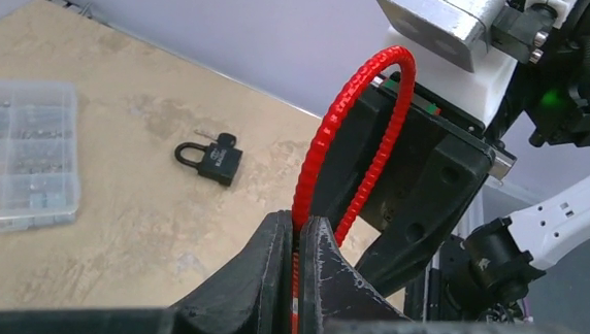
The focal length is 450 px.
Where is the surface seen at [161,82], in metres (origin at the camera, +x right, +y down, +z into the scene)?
(-0.211, -0.134, 0.716)

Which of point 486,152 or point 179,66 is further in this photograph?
point 179,66

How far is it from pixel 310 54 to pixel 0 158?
468 millimetres

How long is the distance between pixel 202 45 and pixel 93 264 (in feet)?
1.474

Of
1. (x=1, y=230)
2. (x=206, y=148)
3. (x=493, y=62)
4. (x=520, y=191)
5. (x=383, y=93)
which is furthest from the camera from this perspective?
(x=520, y=191)

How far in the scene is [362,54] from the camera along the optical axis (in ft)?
2.389

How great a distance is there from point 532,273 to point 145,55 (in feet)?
2.144

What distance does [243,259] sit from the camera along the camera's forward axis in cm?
10.1

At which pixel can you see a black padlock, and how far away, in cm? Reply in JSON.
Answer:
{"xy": [216, 161], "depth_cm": 61.8}

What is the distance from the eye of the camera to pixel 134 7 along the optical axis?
795 mm

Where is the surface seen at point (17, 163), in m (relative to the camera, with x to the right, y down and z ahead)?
(-0.308, -0.004, 0.510)

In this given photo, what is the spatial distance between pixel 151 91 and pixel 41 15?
22.5 centimetres

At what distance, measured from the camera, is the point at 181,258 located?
0.539 metres

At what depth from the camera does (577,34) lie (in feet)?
0.751

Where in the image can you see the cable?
(330, 125)

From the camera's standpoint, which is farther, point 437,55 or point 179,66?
point 179,66

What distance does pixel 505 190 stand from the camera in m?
0.807

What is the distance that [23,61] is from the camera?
65.6 cm

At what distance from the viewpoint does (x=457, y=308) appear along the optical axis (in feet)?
1.937
